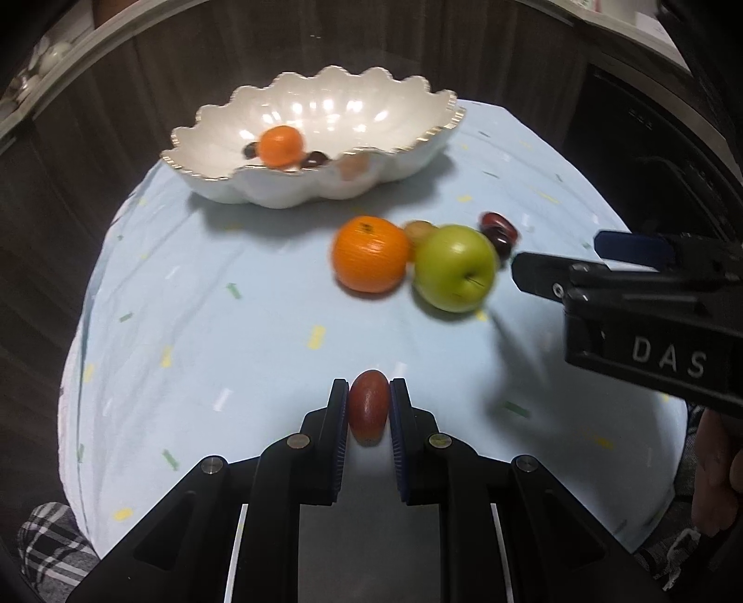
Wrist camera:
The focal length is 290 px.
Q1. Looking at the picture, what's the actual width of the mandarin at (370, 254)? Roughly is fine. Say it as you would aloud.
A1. four centimetres

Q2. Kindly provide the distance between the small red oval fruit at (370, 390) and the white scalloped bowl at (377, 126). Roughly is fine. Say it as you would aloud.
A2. thirty centimetres

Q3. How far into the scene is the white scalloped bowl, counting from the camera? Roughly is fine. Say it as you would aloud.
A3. twenty-eight centimetres

